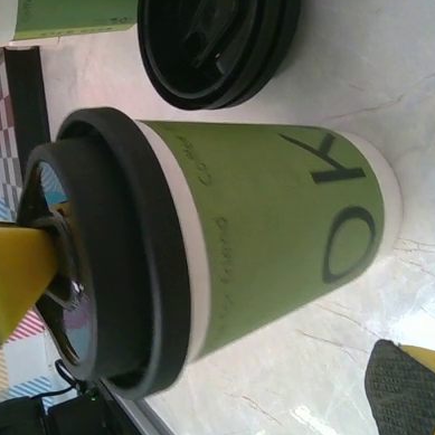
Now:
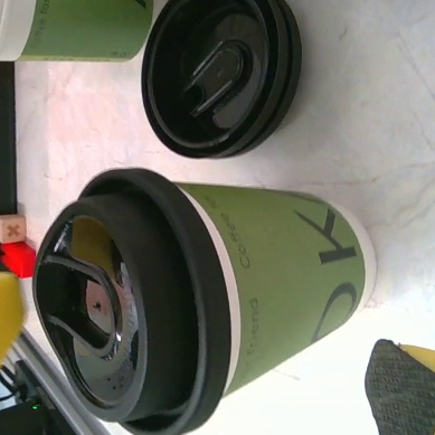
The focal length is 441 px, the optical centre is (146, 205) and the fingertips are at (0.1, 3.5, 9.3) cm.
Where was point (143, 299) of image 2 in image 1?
[88, 239]
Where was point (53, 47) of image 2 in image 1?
[46, 20]
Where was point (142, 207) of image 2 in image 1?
[102, 151]
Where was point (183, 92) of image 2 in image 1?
[183, 42]
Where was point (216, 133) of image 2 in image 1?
[216, 79]
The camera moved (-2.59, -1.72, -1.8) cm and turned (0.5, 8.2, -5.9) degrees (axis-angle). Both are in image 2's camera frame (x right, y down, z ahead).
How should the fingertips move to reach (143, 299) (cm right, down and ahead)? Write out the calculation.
In image 1: (88, 239)
Lens distortion: small
With the camera's turn undone = (88, 239) rotated by (-0.5, -8.2, 5.9) degrees = (19, 234)
Shift in x = 19 - 143 = -124 px
Pixels from centre = 19 - 146 = -127 px
Depth = (focal length * move right - pixels from centre * move ahead) / shift = (441 * (-2.59) - (-127) * (-1.8)) / (-124) = (-1142.19 - 228.6) / (-124) = -1370.79 / (-124) = 11.1 cm
Right of the camera = (x - centre x) * depth / focal length = (143 - 146) * 11.1 / 441 = -0.1 cm
Down from the camera = (y - centre y) * depth / focal length = (299 - 205) * 11.1 / 441 = 2.4 cm
Offset = (right, down, depth) - fingertips = (-0.1, 2.4, 11.1) - (0.1, 3.5, 9.3) = (-0.2, -1.1, 1.8) cm
Would the fingertips close on that exact spot? no
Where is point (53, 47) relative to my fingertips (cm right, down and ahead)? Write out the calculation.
In image 1: (46, 20)
Lens distortion: small
With the camera's turn undone = (46, 20) rotated by (-0.5, -8.2, 5.9) degrees = (-2, 4)
Shift in x = -2 - 53 = -55 px
Pixels from centre = -2 - 146 = -148 px
Depth = (focal length * move right - pixels from centre * move ahead) / shift = (441 * (-2.59) - (-148) * (-1.8)) / (-55) = (-1142.19 - 266.4) / (-55) = -1408.59 / (-55) = 25.6 cm
Right of the camera = (x - centre x) * depth / focal length = (53 - 146) * 25.6 / 441 = -5.4 cm
Down from the camera = (y - centre y) * depth / focal length = (47 - 205) * 25.6 / 441 = -9.2 cm
Offset = (right, down, depth) - fingertips = (-5.4, -9.2, 25.6) - (0.1, 3.5, 9.3) = (-5.5, -12.7, 16.3) cm
Would the fingertips close on that exact spot? no
